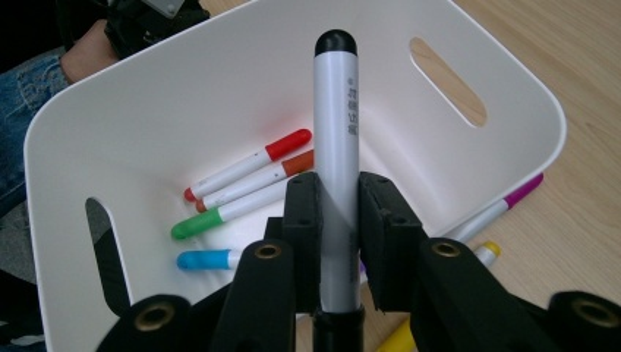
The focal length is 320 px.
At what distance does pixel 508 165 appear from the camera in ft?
0.631

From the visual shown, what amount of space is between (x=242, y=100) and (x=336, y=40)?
0.174 metres

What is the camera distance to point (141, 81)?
210mm

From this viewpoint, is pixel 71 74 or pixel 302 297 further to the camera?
pixel 71 74

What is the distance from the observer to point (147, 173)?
271 mm

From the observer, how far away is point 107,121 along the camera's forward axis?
21.7cm

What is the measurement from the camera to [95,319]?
16.5cm

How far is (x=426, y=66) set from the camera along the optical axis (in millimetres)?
349

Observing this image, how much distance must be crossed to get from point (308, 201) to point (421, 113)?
207 millimetres

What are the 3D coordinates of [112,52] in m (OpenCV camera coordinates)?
(-0.207, -0.129, 0.330)

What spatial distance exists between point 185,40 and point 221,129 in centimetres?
9.0

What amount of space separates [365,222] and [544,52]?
37.5 centimetres

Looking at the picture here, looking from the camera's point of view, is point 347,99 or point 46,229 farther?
point 46,229

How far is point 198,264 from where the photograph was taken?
0.264 m

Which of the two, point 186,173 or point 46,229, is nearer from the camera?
point 46,229

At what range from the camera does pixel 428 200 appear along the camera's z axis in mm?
279

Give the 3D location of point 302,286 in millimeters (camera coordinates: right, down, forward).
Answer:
(-2, 27, 76)
